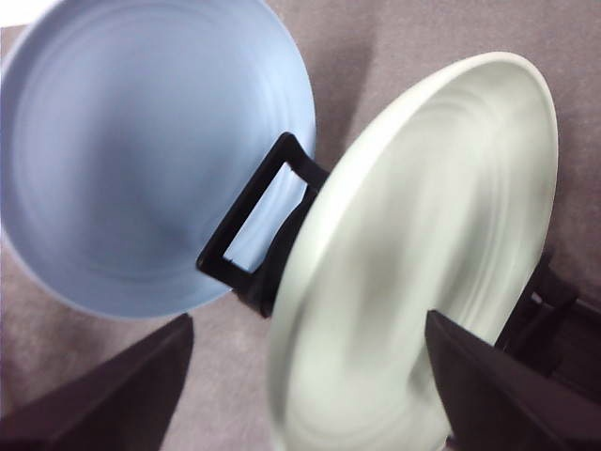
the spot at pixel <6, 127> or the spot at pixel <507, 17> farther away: The spot at pixel <507, 17>
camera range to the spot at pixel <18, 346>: 371mm
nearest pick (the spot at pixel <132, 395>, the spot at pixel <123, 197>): The spot at pixel <132, 395>
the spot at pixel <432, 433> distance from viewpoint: 231mm
